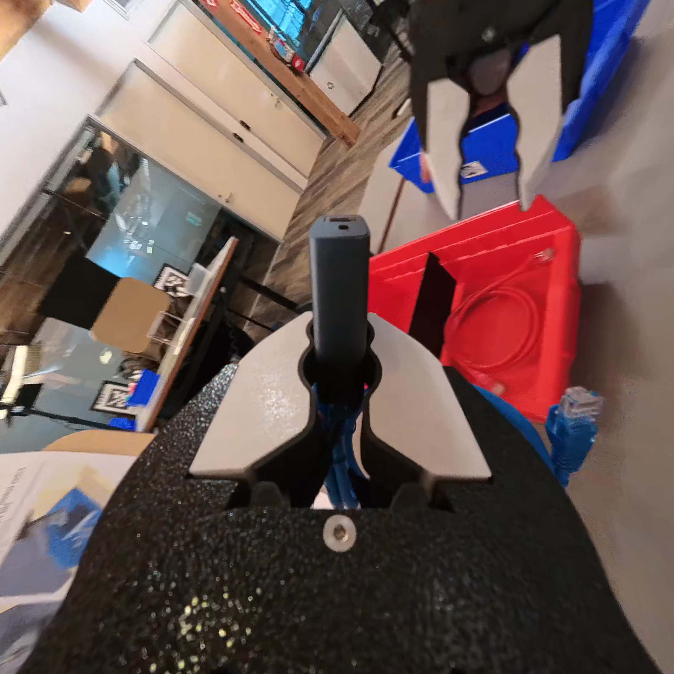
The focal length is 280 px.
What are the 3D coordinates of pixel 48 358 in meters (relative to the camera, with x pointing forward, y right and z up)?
(2.855, -2.912, -0.222)

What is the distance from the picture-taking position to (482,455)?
6.7cm

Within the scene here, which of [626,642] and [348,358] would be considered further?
[348,358]

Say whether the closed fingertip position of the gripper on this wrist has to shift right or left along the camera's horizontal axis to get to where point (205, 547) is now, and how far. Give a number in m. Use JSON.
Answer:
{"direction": "left", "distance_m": 0.023}

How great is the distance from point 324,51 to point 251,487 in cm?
504.1

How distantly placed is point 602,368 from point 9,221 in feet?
14.003

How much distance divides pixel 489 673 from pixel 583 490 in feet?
0.952

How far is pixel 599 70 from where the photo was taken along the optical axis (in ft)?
1.107

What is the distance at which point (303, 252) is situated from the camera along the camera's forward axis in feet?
10.961

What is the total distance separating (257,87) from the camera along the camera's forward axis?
420.0 cm

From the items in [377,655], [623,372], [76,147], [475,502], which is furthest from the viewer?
[76,147]

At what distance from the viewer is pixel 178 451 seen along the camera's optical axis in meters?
0.067

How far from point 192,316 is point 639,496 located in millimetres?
1812

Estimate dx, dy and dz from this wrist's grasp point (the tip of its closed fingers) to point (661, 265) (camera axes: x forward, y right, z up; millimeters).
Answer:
(115, 297, 56)

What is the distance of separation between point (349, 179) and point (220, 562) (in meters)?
3.535

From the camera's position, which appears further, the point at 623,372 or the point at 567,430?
the point at 623,372

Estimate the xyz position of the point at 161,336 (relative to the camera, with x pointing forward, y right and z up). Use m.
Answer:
(1.558, -0.968, 0.005)

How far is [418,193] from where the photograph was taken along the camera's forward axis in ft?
2.023

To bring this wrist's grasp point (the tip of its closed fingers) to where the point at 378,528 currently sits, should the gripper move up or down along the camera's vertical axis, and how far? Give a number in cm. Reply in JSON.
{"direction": "down", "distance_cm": 4.3}

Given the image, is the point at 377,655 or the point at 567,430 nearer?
the point at 377,655

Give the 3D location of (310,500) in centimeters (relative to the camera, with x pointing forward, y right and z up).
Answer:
(10.9, -1.0, -6.3)

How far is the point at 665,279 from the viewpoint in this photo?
253 mm

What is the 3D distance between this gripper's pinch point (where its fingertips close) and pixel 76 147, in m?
4.492

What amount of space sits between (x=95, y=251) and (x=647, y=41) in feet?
13.545

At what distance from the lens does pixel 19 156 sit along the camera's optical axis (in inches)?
107.18

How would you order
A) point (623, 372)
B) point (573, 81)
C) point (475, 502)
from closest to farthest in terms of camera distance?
point (475, 502)
point (573, 81)
point (623, 372)

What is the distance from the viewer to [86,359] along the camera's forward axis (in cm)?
301.9
